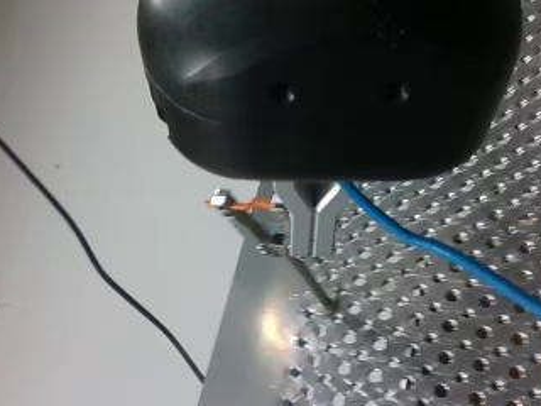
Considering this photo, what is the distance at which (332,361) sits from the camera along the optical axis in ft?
1.093

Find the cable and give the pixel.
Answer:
[469,268]

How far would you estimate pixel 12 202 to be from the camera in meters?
1.423

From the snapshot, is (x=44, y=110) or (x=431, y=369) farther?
(x=44, y=110)

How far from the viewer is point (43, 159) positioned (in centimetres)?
144.1

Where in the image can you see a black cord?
(76, 229)

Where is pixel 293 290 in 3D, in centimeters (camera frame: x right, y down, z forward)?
(1.6, 6.2, 36.2)

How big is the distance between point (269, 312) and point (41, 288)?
3.541 feet

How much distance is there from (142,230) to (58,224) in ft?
0.835

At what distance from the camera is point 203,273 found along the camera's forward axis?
1.174 meters

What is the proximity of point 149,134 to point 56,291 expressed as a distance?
1.519ft

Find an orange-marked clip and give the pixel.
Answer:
[244, 205]

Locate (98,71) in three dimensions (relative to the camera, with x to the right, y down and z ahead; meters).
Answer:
(-0.505, -0.385, 1.535)

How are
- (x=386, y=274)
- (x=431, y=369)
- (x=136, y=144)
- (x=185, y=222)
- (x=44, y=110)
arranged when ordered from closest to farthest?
(x=431, y=369)
(x=386, y=274)
(x=185, y=222)
(x=136, y=144)
(x=44, y=110)

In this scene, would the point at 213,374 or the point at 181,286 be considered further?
the point at 181,286

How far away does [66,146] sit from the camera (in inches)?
56.61

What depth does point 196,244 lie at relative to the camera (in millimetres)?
1206

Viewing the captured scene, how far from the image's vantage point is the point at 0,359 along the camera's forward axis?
4.001ft

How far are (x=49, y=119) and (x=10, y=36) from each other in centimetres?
43.0

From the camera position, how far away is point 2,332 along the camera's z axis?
1.247 m
